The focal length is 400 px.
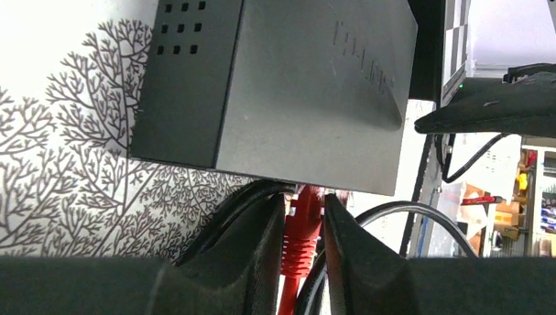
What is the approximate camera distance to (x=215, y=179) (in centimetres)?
12.0

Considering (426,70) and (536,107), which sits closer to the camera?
(536,107)

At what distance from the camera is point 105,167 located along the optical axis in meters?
0.087

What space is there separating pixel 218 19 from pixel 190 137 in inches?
1.00

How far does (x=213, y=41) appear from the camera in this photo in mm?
82

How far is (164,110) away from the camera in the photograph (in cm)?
8.6

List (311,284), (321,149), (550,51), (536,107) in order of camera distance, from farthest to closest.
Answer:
1. (550,51)
2. (536,107)
3. (311,284)
4. (321,149)

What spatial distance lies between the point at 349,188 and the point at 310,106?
0.158ft

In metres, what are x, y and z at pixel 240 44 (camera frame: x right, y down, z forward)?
(-0.007, -0.023, 0.081)

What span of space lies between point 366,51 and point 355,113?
0.025 m

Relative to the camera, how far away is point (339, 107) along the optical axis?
0.426 ft

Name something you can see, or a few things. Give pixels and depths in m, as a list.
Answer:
- red plug [303, 222]: 0.139 m

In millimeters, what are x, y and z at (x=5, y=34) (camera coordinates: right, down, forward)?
(-45, -21, 68)

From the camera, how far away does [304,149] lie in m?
0.111

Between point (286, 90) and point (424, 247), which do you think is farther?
point (424, 247)

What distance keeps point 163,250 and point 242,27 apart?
0.199 feet

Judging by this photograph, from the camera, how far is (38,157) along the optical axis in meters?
0.075

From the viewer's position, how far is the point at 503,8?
0.721 m
